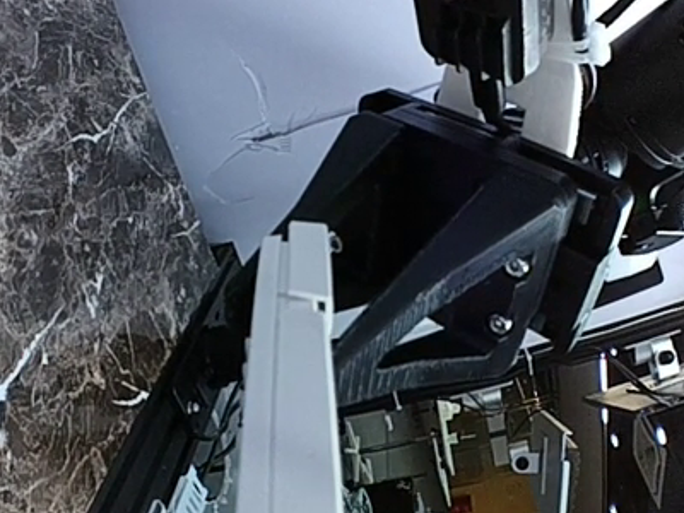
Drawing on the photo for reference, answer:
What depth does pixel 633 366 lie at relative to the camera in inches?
32.41

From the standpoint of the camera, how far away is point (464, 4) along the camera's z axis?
5.57 inches

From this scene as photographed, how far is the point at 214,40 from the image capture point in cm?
67.6

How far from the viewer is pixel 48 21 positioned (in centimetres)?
44.8

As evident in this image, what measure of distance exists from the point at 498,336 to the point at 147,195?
1.580ft

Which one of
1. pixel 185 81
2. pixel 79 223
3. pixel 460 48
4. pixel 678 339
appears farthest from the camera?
pixel 678 339

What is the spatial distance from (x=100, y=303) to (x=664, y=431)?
17.828 feet

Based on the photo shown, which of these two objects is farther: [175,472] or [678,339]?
[678,339]

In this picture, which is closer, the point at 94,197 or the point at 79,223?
the point at 79,223

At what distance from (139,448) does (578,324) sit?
1.233 ft

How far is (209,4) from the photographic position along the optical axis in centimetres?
65.7

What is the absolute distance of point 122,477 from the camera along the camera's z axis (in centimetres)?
40.9

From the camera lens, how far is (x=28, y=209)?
37.8cm

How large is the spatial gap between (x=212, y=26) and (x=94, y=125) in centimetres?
24.5

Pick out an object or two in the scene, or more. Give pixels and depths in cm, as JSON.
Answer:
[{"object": "remote", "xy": [291, 469], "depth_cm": 8.2}]

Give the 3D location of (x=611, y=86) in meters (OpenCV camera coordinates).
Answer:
(0.107, -0.065, 0.208)

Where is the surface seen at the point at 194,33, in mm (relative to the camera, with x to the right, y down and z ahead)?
(-180, -276, 673)

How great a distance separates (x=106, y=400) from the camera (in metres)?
0.419
